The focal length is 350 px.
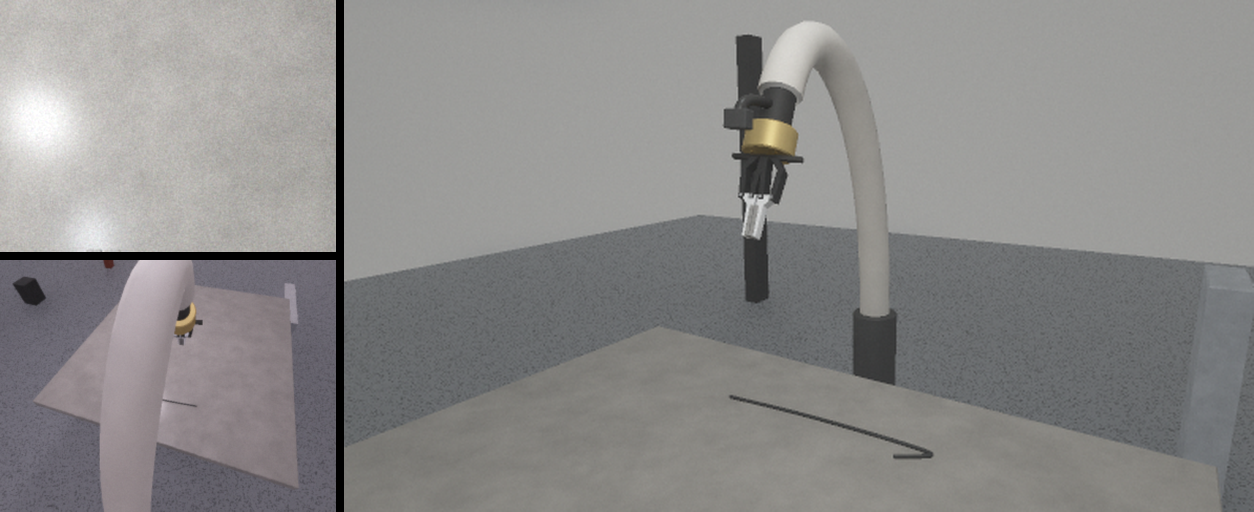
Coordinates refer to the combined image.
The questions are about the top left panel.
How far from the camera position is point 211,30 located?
17.65 inches

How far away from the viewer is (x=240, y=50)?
446mm

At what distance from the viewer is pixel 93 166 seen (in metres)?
0.383

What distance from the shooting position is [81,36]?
0.423 m

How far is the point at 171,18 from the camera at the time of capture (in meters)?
0.445

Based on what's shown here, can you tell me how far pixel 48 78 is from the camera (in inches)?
15.90

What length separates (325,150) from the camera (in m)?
0.427

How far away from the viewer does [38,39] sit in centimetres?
41.5

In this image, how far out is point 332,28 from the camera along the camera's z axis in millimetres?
471
